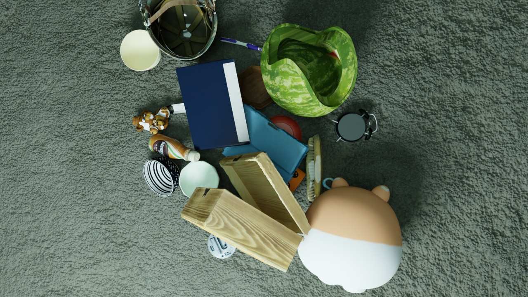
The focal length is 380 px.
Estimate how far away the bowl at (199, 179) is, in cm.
112.2
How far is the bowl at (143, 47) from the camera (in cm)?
112.8
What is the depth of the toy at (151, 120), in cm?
113.5
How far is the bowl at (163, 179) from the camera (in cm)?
112.9
